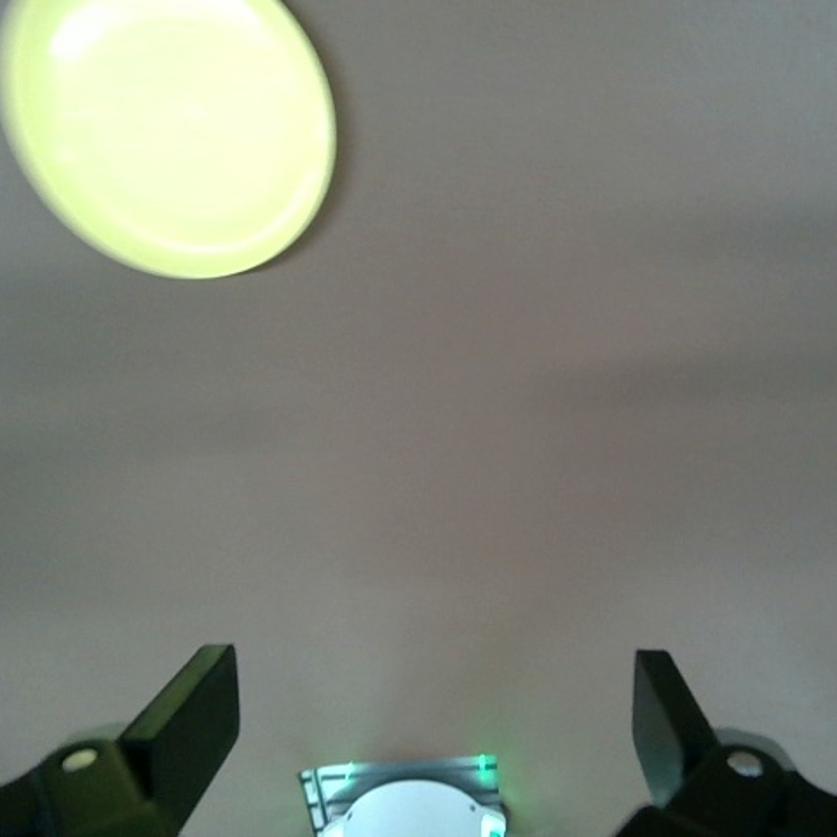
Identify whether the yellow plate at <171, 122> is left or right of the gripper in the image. Looks like left.
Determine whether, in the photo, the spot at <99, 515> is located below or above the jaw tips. The spot at <99, 515> appears above the jaw tips in the photo.
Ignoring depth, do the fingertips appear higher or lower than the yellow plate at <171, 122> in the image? In the image, the fingertips appear lower than the yellow plate at <171, 122>.
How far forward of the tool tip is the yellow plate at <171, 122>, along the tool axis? Roughly 271 millimetres.
